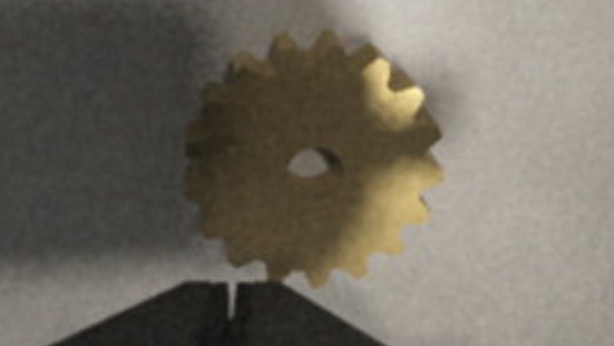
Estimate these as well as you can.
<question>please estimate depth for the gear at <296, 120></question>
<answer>14.6cm</answer>
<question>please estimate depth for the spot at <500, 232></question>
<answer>17.2cm</answer>
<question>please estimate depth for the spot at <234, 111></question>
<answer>14.5cm</answer>
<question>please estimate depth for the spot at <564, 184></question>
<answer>17.0cm</answer>
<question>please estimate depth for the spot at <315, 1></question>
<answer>15.0cm</answer>
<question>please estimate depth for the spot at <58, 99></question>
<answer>15.2cm</answer>
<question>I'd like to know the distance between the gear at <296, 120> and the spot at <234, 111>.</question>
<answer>1.1cm</answer>
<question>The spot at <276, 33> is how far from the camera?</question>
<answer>15.2cm</answer>
